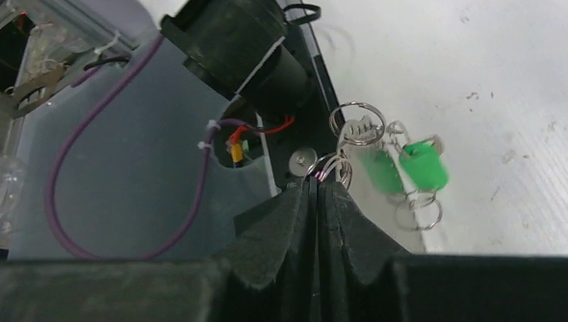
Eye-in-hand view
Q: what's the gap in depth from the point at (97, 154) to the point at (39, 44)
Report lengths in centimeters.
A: 29 centimetres
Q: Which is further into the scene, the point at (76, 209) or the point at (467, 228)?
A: the point at (76, 209)
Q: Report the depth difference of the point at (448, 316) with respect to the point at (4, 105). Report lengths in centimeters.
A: -225 centimetres
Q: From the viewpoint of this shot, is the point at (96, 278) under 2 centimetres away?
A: no
